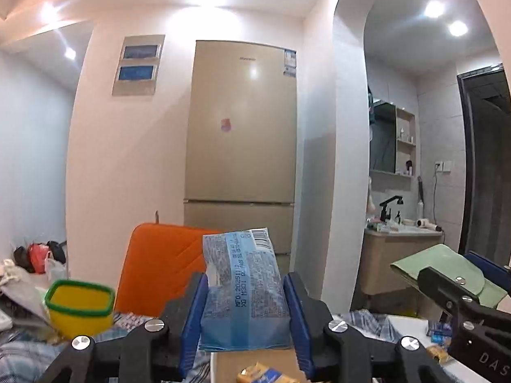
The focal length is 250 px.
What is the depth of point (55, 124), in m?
2.530
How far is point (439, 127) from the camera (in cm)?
159.3
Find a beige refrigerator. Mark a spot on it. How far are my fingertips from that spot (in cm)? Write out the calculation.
Where the fingertips would meet: at (241, 279), depth ≈ 13.1 cm
Beige refrigerator: at (242, 129), depth ≈ 110.5 cm
Forward = object depth − fingertip depth = 110.5 − 13.1 = 97.4 cm
Right of the fingertips ≈ 0.0 cm
Down from the fingertips ≈ -41.9 cm
Distance = √(forward² + right² + down²) = √(97.4² + 0.0² + (-41.9)²) = 106.0 cm
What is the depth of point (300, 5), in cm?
136.5
